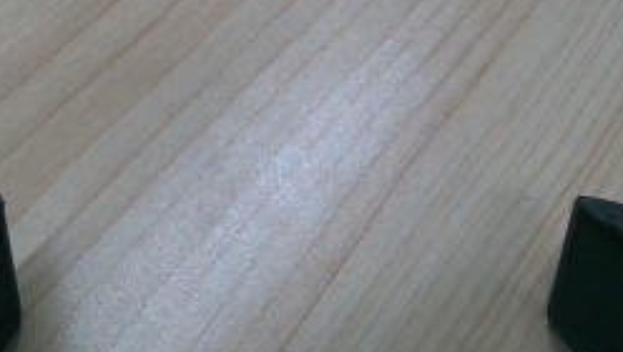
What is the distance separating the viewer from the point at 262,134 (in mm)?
113

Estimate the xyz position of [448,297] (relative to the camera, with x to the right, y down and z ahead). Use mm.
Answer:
(25, 23, 102)

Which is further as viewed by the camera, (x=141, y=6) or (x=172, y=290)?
(x=141, y=6)

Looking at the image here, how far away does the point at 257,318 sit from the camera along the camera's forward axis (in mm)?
96

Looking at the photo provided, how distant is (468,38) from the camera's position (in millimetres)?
130

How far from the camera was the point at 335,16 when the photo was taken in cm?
12.9

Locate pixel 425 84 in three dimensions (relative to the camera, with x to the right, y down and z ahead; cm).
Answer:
(2.4, -1.9, 12.3)

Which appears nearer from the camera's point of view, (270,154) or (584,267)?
(584,267)

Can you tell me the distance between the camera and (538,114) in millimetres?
123

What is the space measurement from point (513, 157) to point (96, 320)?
8.8cm

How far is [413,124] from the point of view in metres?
0.118

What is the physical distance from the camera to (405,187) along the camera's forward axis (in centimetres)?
11.1

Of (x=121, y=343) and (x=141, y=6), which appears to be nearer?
(x=121, y=343)

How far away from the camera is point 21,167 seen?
0.338 feet

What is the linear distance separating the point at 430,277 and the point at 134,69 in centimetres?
7.5

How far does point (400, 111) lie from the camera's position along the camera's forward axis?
0.391 ft

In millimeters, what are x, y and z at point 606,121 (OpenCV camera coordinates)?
(62, -11, 124)

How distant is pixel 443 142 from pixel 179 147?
0.054 meters

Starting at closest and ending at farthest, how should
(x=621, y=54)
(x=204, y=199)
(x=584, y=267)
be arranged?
(x=584, y=267) < (x=204, y=199) < (x=621, y=54)

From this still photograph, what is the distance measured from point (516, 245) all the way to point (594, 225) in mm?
26

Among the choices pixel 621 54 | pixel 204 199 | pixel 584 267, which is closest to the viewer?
pixel 584 267

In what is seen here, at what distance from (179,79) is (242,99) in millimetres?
14

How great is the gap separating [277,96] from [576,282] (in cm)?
6.6
